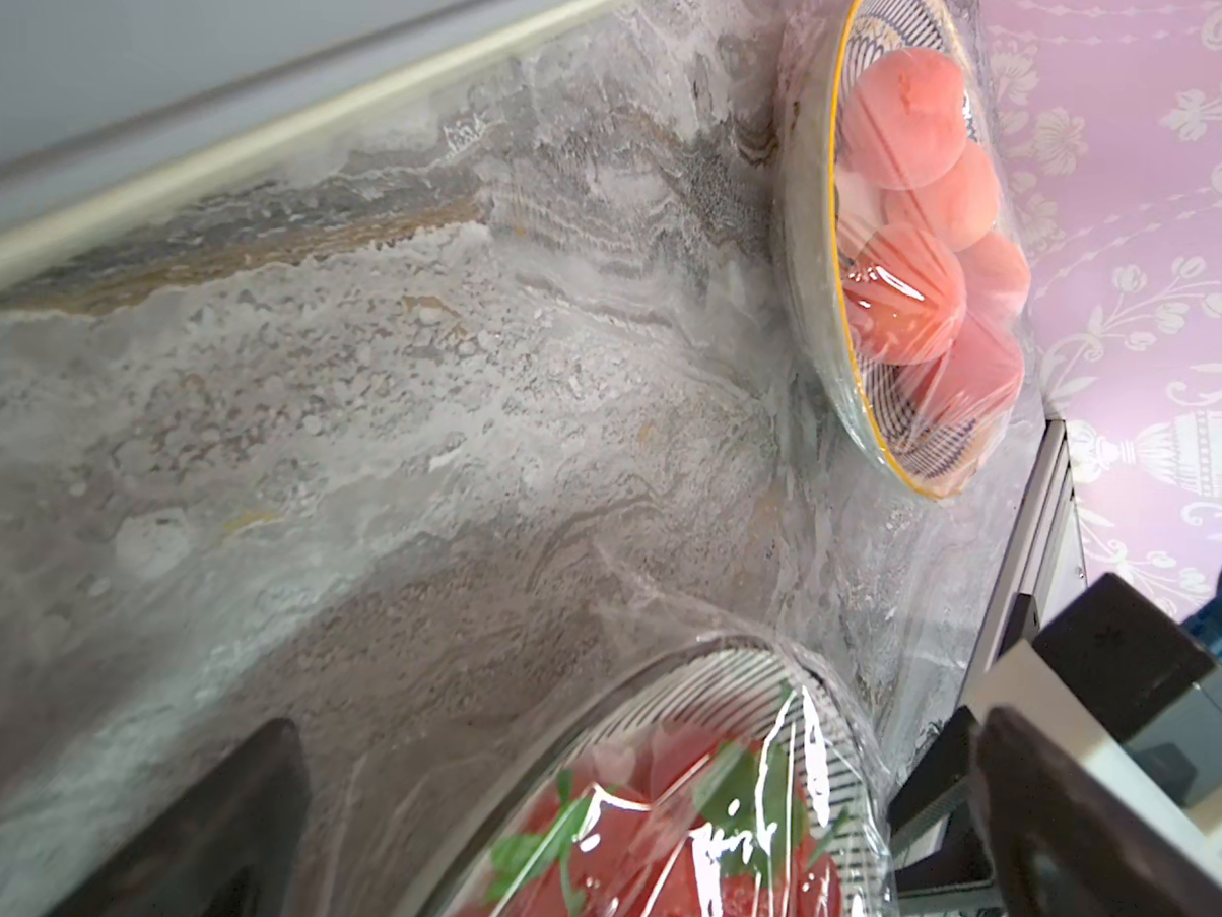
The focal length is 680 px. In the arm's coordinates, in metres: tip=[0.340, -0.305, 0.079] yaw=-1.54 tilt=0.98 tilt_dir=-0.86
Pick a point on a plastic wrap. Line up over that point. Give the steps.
Plastic wrap: at (905, 259)
Going straight down, the gripper lands at: (395, 642)
Error right in the picture: about 0.164 m
Error up in the picture: about 0.093 m
Picture right, in the arm's axes = (cos(yaw), sin(yaw)) = (cos(-1.54), sin(-1.54)) = (0.031, -1.000)
Picture up, in the arm's axes = (-sin(yaw), cos(yaw)) = (1.000, 0.031)
Move = error right * picture right + error up * picture up = 0.164 * (0.031, -1.000) + 0.093 * (1.000, 0.031) = (0.098, -0.161) m
Target = tip + move = (0.340, -0.305) + (0.098, -0.161) = (0.438, -0.466) m
Length of the move = sqrt(0.098^2 + (-0.161)^2) = 0.188 m
Lined up before moving (within 0.02 m)? 0.188 >= 0.02, so no
